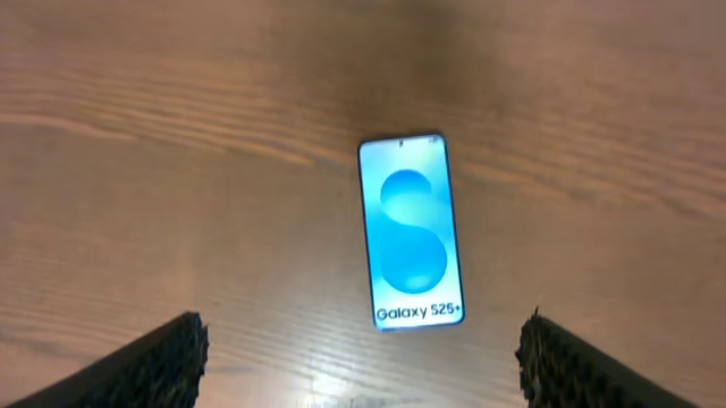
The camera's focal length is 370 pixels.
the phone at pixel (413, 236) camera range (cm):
30.8
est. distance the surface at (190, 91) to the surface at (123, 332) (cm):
22.4
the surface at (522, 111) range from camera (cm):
32.1
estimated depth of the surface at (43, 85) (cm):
34.1
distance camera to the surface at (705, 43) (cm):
31.8
